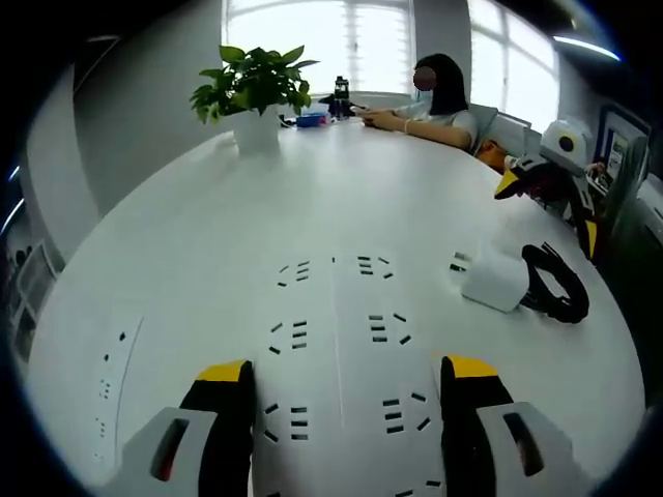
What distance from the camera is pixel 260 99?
418 millimetres

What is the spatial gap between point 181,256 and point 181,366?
0.14 metres

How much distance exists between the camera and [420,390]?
0.08 metres

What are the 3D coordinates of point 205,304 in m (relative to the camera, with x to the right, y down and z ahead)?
(-0.112, 0.036, 0.154)

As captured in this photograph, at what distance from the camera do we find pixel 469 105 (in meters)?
0.60

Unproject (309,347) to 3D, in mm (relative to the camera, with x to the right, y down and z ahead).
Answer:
(-15, 40, 96)

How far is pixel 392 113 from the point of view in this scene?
872 mm

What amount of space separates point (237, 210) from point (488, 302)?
0.29 metres

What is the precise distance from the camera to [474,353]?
117mm

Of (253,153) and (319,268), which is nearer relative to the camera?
(319,268)

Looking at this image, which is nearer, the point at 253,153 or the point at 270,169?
the point at 270,169

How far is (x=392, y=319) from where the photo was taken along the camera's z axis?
0.356 feet

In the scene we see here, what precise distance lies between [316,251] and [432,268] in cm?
10.3

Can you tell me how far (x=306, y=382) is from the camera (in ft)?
0.27

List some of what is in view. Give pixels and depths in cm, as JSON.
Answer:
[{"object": "white desk", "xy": [186, 238], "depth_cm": 22.6}, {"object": "potted plant", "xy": [254, 104], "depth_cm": 41.3}, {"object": "white charger", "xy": [495, 280], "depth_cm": 12.3}, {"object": "white power strip", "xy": [337, 342], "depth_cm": 9.7}, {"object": "person", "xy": [440, 104], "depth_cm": 62.1}]

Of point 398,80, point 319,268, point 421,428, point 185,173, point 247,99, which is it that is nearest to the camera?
point 421,428

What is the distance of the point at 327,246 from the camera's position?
7.82 inches

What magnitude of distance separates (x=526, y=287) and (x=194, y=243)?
1.057ft
